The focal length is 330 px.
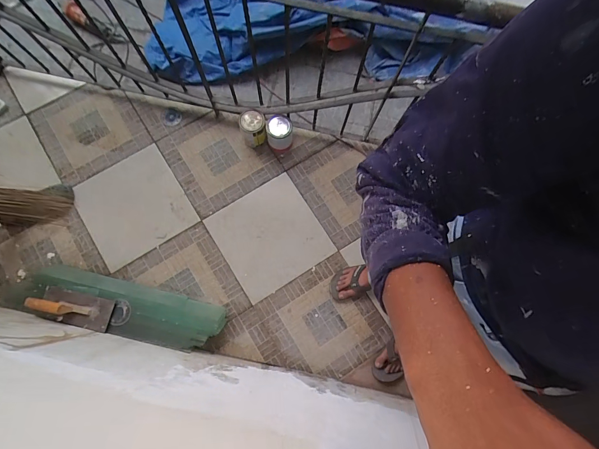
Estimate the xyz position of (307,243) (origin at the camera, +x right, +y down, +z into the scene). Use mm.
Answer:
(31, 76, 1295)

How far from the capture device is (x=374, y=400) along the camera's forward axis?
105.8cm

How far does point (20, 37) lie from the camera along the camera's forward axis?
4.096 feet

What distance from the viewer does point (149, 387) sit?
2.454 feet

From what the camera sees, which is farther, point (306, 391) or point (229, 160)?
point (229, 160)

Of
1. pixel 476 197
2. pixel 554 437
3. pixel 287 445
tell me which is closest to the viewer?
pixel 554 437

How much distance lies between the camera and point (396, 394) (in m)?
1.161

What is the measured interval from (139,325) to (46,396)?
1.688 ft

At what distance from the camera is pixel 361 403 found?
38.62 inches

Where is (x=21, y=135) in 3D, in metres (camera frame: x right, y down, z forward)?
(-1.138, -0.365, 1.351)

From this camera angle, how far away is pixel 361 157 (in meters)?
1.365

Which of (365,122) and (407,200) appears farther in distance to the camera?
(365,122)

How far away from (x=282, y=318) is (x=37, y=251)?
969 millimetres

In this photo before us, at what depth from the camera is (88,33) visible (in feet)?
4.710

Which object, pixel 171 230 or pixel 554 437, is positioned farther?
pixel 171 230

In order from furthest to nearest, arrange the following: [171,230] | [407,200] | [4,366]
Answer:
[171,230] > [4,366] > [407,200]

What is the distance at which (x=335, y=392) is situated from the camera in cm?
104.8

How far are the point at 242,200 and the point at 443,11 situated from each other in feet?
2.929

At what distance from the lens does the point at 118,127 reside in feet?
4.520

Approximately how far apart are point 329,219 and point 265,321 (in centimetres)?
45.6

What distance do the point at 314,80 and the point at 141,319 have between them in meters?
1.136

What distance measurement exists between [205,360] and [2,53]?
1.478 m

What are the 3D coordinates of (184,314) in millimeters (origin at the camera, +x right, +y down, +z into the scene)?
(-397, 311, 1143)
